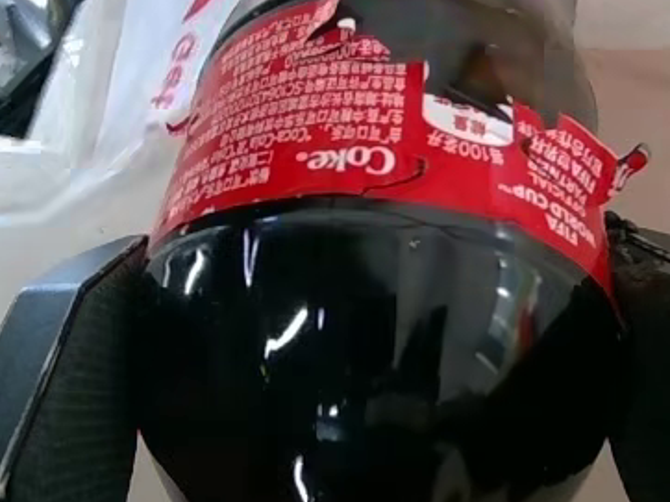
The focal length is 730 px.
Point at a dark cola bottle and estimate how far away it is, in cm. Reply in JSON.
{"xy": [378, 356], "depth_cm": 6.8}
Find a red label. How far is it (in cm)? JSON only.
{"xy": [297, 115], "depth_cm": 7.9}
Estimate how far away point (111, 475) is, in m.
0.08
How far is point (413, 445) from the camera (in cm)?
6.8
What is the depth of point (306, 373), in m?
0.07
